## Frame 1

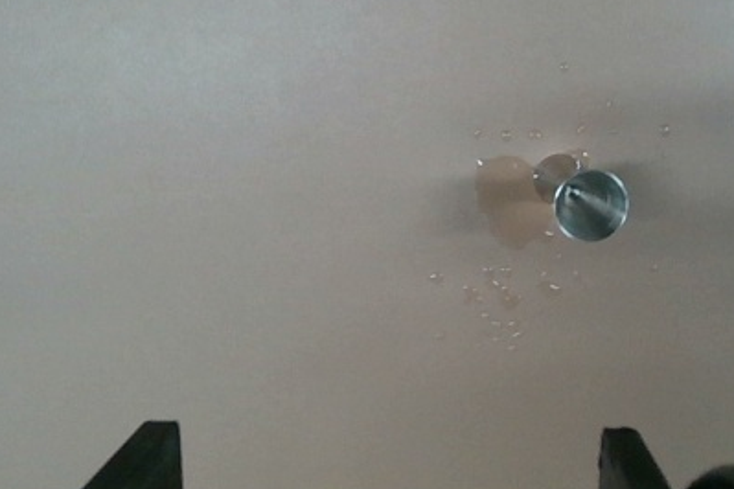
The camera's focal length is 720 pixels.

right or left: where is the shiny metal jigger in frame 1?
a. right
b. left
a
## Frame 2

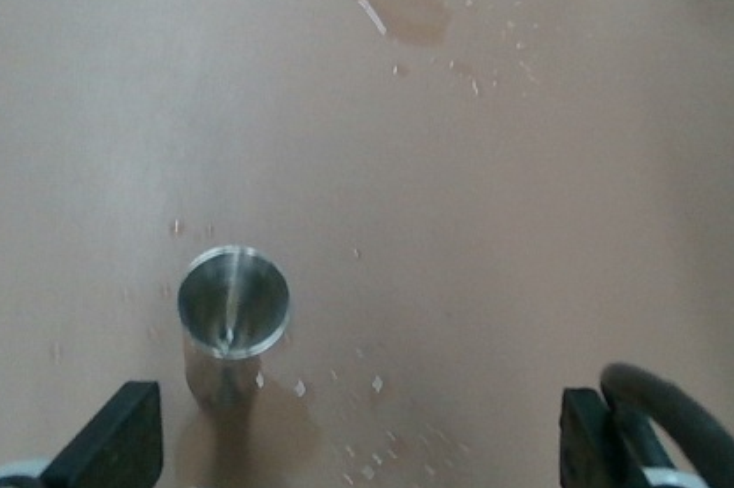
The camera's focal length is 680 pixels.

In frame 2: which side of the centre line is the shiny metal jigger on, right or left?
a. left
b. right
a
